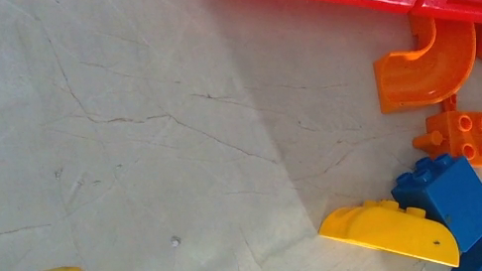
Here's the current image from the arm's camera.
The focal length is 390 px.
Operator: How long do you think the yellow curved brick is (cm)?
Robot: About 6.3 cm.
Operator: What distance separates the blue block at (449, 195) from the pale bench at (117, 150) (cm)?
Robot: roughly 16.4 cm
